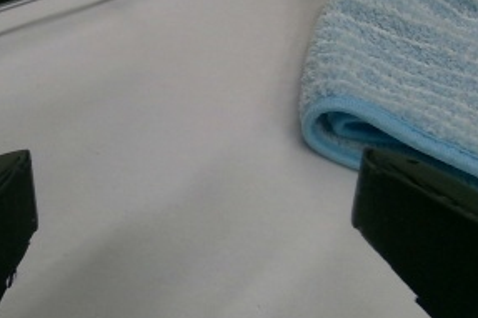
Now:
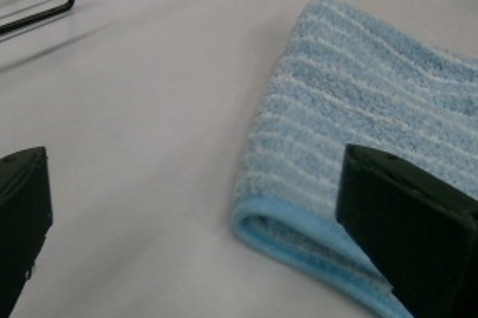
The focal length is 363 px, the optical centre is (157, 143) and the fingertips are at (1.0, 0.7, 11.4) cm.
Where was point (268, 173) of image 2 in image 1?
[335, 79]
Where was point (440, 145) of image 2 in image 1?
out of view
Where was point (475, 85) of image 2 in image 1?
out of view
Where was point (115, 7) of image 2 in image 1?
out of view
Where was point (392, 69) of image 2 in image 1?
[430, 9]
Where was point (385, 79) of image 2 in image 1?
[426, 15]
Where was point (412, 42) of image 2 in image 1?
out of view
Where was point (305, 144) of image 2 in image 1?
[362, 62]
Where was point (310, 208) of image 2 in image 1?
[379, 104]
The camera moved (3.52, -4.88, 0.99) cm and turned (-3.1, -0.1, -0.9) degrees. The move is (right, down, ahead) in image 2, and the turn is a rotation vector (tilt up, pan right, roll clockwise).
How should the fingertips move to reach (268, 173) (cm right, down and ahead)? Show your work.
Same point in image 1: (335, 79)
Lens distortion: small
Corrected for the turn = (335, 79) rotated by (3.1, 0.1, 0.9) degrees = (339, 61)
Shift in y = 61 - 173 = -112 px
Pixels from centre = 61 - 143 = -82 px
Depth = (focal length × move down - pixels from centre × move ahead) / shift = (363 × (-4.88) - (-82) × 0.99) / (-112) = (-1771.44 - (-81.18)) / (-112) = -1690.26 / (-112) = 15.1 cm
Right of the camera = (x - centre x) × depth / focal length = (268 - 157) × 15.1 / 363 = 4.6 cm
Down from the camera = (y - centre y) × depth / focal length = (173 - 143) × 15.1 / 363 = 1.2 cm
From the fingertips = (right, down, depth) - fingertips = (4.6, 1.2, 15.1) - (1.0, 0.7, 11.4) = (3.6, 0.5, 3.7) cm
Between the fingers? no
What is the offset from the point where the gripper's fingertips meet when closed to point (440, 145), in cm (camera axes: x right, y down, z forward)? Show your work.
Same point in image 1: out of view, so can't triangulate
Depth ≈ 17.9 cm
Right of the camera = (x - centre x) × depth / focal length = (440 - 157) × 17.9 / 363 = 14.0 cm
Down from the camera = (y - centre y) × depth / focal length = (145 - 143) × 17.9 / 363 = 0.1 cm
From the fingertips = (right, down, depth) - fingertips = (14.0, 0.1, 17.9) - (1.0, 0.7, 11.4) = (13.0, -0.6, 6.5) cm
Between the fingers? no
